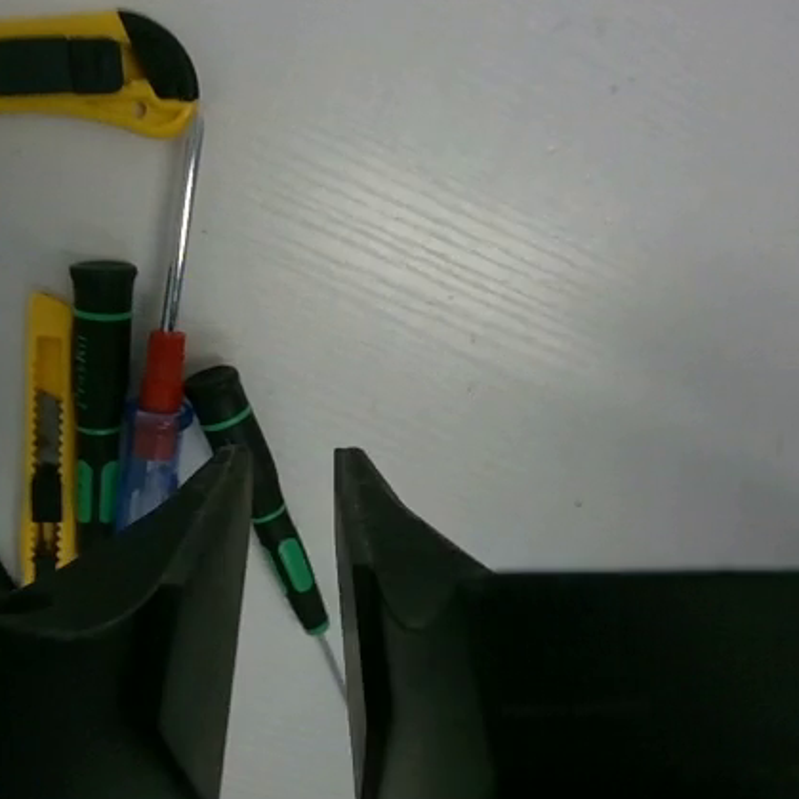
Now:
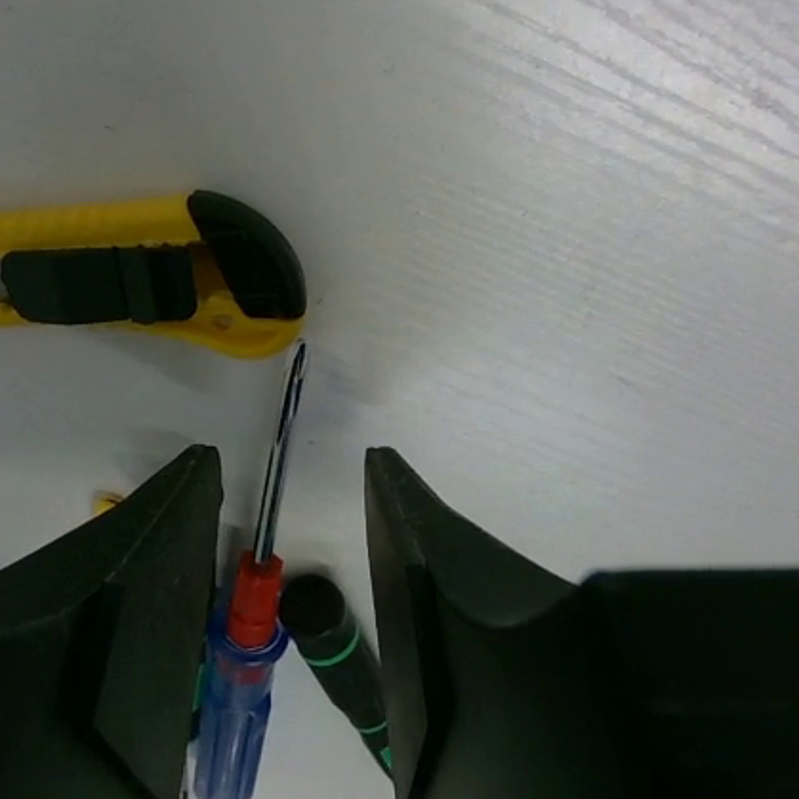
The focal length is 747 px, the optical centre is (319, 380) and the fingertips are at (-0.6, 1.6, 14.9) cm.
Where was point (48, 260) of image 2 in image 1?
[16, 44]
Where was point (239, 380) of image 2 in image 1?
[149, 156]
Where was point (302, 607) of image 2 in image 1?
[203, 385]
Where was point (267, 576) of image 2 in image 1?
[172, 348]
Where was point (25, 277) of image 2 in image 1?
out of view
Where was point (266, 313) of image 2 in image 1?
[171, 96]
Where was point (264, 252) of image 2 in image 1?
[169, 55]
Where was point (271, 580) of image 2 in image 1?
[175, 351]
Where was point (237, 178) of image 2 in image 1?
[148, 2]
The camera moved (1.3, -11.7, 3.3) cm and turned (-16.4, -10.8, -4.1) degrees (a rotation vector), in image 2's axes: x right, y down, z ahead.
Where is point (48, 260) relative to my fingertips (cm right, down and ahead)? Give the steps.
In image 1: (16, 44)
Lens distortion: small
With the camera's turn undone = (16, 44) rotated by (16.4, 10.8, 4.1) degrees = (164, -249)
Disparity in y = -249 - 260 = -509 px
Pixels from centre = -249 - 380 = -629 px
Depth = (focal length * move down - pixels from centre * move ahead) / disparity = (747 * (-11.7) - (-629) * 3.3) / (-509) = (-8739.9 - (-2075.7)) / (-509) = -6664.2 / (-509) = 13.1 cm
Right of the camera = (x - centre x) * depth / focal length = (48 - 319) * 13.1 / 747 = -4.8 cm
Down from the camera = (y - centre y) * depth / focal length = (260 - 380) * 13.1 / 747 = -2.1 cm
Offset = (right, down, depth) - fingertips = (-4.8, -2.1, 13.1) - (-0.6, 1.6, 14.9) = (-4.2, -3.7, -1.8) cm
Between the fingers? no
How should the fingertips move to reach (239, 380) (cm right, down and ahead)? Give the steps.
In image 1: (149, 156)
Lens distortion: small
With the camera's turn undone = (149, 156) rotated by (16.4, 10.8, 4.1) degrees = (306, -106)
Disparity in y = -106 - 380 = -486 px
Pixels from centre = -106 - 380 = -486 px
Depth = (focal length * move down - pixels from centre * move ahead) / disparity = (747 * (-11.7) - (-486) * 3.3) / (-486) = (-8739.9 - (-1603.8)) / (-486) = -7136.1 / (-486) = 14.7 cm
Right of the camera = (x - centre x) * depth / focal length = (239 - 319) * 14.7 / 747 = -1.6 cm
Down from the camera = (y - centre y) * depth / focal length = (380 - 380) * 14.7 / 747 = 0.0 cm
Offset = (right, down, depth) - fingertips = (-1.6, 0.0, 14.7) - (-0.6, 1.6, 14.9) = (-1.0, -1.6, -0.2) cm
Between the fingers? maybe
